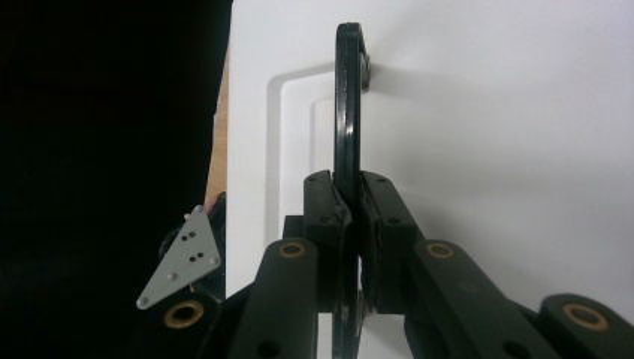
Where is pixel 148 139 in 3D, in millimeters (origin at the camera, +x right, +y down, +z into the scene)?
(-457, -107, 882)

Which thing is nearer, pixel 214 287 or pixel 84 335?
pixel 214 287

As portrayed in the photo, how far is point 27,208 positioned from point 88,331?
0.382 meters

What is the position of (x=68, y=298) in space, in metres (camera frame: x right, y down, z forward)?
(-0.654, 0.314, 0.849)

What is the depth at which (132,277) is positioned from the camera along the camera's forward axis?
936mm

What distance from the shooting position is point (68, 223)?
81.4 cm

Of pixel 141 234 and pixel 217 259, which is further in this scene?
pixel 141 234

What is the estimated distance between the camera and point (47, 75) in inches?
28.80

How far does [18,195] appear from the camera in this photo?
74.8 cm

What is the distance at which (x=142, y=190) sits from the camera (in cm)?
89.9

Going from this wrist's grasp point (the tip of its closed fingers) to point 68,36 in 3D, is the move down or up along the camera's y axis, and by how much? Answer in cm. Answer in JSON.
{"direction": "up", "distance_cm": 33.2}

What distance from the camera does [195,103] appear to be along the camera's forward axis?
3.065ft

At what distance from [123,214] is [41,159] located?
0.740 feet

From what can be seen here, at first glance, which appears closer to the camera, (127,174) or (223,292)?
(223,292)

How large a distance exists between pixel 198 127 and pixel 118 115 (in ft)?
0.661

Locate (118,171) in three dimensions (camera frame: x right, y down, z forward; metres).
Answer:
(-0.523, -0.021, 0.856)

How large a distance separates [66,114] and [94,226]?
292mm

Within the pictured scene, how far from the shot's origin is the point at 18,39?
2.273ft

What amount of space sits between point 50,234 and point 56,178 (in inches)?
5.52

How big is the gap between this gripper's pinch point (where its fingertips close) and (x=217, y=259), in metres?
0.192

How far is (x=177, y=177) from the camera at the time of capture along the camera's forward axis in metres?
0.945

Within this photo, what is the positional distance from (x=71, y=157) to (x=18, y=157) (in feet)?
0.310

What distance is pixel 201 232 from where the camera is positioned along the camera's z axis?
0.281 m

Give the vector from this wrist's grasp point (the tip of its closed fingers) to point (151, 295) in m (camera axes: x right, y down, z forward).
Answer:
(-0.137, 0.084, 0.140)
